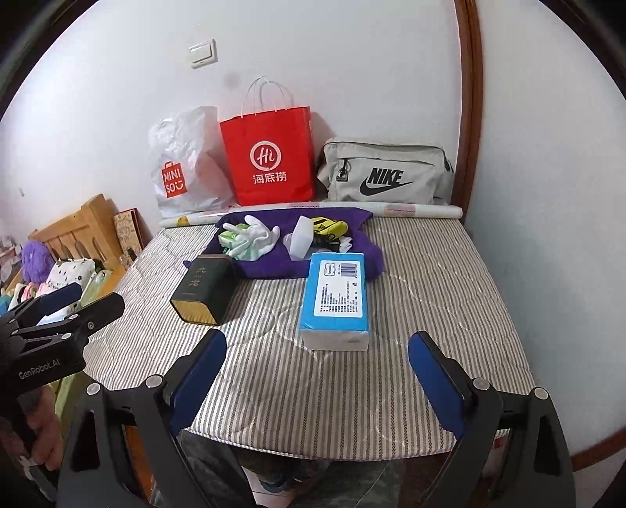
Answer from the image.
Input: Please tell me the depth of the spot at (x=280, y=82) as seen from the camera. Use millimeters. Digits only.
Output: 539
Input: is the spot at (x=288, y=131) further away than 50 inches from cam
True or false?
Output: False
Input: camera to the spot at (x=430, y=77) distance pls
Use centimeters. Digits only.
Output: 49
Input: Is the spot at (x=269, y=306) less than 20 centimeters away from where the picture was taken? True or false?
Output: False
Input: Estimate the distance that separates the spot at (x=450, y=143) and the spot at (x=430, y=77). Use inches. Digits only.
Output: 9
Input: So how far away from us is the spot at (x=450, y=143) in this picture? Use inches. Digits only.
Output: 25
